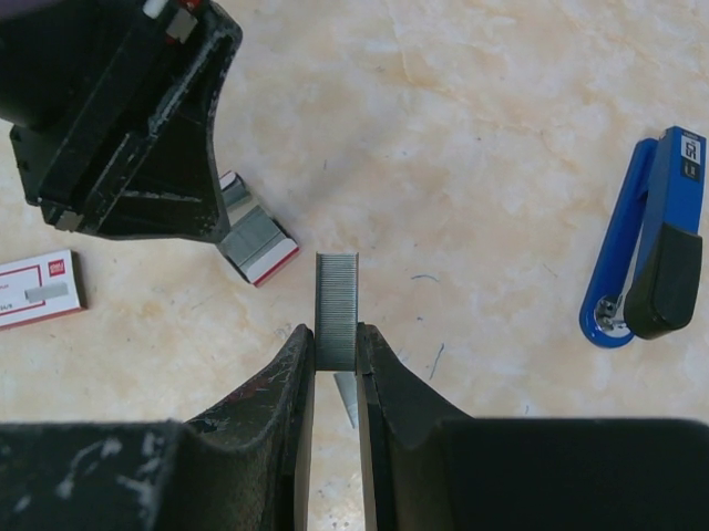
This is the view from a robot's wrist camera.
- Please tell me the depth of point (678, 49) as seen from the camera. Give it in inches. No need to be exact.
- 14 inches
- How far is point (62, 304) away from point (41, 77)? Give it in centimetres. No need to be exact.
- 19 centimetres
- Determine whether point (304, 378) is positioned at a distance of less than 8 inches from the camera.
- Yes
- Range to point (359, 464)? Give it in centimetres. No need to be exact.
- 30 centimetres
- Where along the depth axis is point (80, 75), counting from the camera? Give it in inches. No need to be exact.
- 6 inches
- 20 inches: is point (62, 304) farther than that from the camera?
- No
